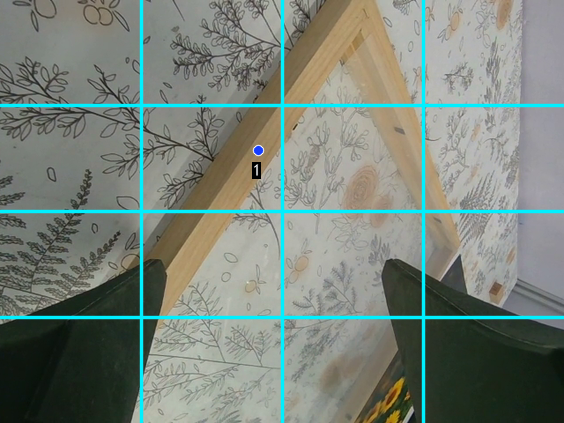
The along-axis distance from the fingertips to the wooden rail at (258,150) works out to 4.8 cm.
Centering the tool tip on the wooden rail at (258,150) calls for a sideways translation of 0.8 cm to the left.
